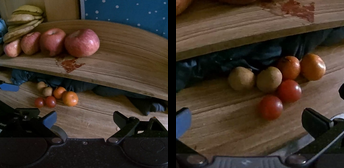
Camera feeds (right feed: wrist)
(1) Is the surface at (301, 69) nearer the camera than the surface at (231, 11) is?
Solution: No.
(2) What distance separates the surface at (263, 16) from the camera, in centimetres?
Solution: 16.2
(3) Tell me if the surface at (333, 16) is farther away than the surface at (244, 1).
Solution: Yes.
